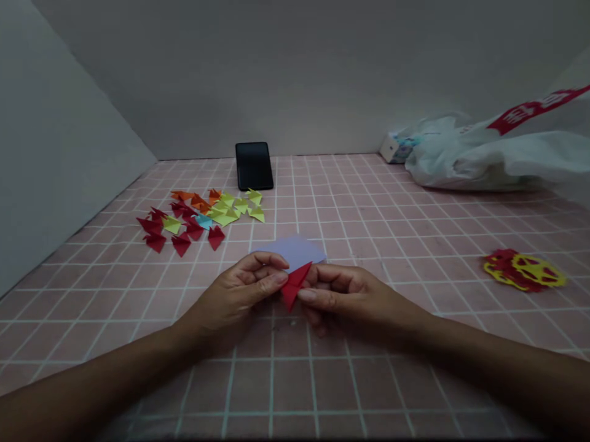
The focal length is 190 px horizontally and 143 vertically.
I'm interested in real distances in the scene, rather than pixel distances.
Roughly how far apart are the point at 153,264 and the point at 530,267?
542 millimetres

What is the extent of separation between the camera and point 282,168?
19.56 inches

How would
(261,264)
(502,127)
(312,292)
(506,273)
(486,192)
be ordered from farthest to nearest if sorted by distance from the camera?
(486,192), (502,127), (506,273), (261,264), (312,292)

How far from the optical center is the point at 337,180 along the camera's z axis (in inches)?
17.84

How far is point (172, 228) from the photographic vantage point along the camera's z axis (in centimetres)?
33.6

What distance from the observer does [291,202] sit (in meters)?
0.394

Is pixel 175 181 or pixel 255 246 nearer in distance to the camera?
pixel 255 246

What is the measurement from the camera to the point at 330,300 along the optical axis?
16.4 centimetres

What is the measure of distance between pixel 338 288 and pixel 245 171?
0.367 meters

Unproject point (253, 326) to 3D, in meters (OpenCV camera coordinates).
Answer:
(-0.049, 0.163, 0.217)

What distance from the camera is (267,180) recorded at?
16.89 inches

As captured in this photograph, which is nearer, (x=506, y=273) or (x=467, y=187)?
(x=506, y=273)

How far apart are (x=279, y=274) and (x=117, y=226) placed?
0.347 metres

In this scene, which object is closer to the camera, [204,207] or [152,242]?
[152,242]

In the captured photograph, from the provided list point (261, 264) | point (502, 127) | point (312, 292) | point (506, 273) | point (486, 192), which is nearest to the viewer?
point (312, 292)

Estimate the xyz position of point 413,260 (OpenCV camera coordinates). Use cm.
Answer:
(17.6, 7.9, 29.0)

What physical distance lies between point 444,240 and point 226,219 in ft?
1.227

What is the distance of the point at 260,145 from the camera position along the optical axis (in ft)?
1.529

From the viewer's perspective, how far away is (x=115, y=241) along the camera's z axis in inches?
12.55

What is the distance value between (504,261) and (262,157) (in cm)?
49.5

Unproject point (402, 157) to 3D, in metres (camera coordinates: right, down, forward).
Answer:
(0.262, -0.204, 0.485)

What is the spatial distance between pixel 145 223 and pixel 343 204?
37.1cm

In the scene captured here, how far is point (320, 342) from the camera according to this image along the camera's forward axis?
0.679 feet
